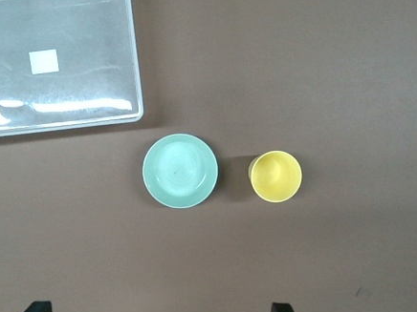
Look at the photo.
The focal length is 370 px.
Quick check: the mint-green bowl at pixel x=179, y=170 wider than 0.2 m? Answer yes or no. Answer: no
